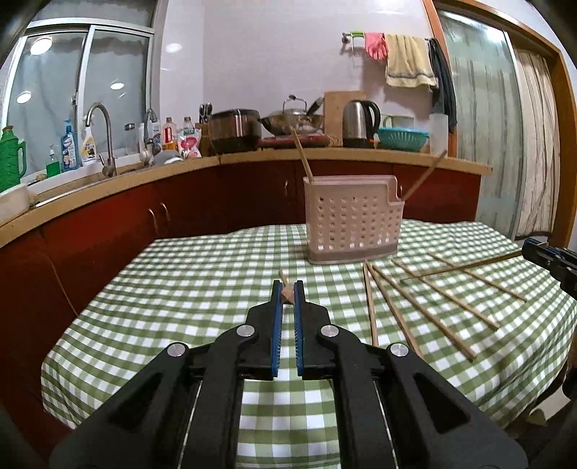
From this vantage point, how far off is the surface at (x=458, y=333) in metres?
Roughly 0.199 m from the viewpoint.
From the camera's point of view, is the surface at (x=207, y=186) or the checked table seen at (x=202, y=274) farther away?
Looks like the surface at (x=207, y=186).
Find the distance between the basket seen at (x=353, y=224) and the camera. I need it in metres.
Estimated at 0.369 m.
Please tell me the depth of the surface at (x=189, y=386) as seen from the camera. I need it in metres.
0.058 m.
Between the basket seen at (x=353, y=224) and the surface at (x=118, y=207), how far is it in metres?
I get 0.617 m.
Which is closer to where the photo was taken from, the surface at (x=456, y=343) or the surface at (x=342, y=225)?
The surface at (x=456, y=343) sits closer.
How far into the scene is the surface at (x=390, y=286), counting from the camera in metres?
Roughly 0.315 m from the viewpoint.
